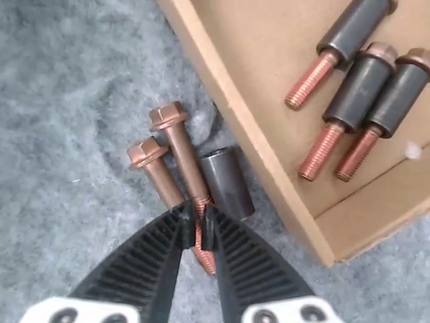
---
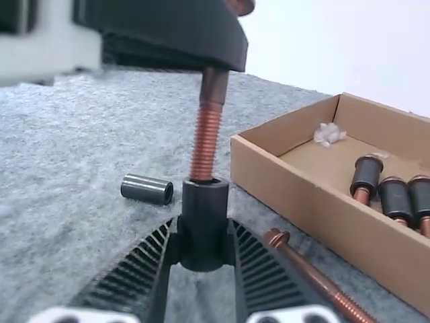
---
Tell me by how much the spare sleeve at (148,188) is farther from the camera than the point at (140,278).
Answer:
about 116 millimetres
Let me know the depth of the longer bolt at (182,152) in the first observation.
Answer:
about 146 millimetres
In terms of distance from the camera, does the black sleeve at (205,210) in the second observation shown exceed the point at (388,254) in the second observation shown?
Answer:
no
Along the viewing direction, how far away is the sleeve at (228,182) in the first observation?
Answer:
about 148 millimetres
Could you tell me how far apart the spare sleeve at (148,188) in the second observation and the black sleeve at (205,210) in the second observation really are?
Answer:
about 101 millimetres
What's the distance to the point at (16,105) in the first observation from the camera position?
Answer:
about 143 millimetres
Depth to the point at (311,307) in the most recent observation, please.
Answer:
about 78 millimetres
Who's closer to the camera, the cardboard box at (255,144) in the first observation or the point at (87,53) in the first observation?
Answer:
the cardboard box at (255,144) in the first observation
